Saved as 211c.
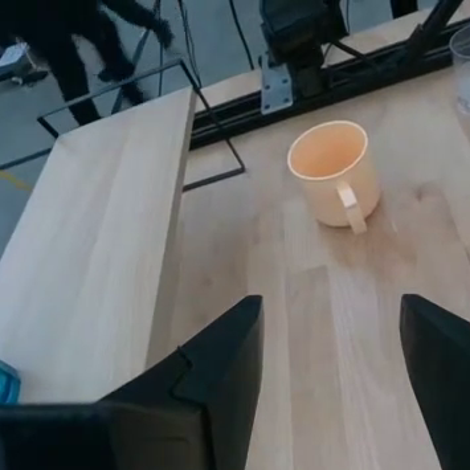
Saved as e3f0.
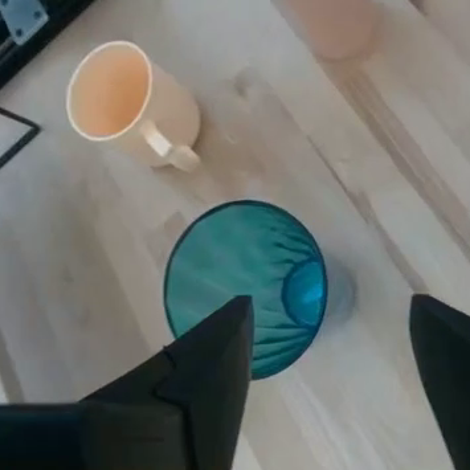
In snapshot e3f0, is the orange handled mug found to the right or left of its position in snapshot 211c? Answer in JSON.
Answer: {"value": "left"}
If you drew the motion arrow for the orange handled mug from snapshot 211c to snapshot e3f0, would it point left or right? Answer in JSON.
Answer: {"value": "left"}
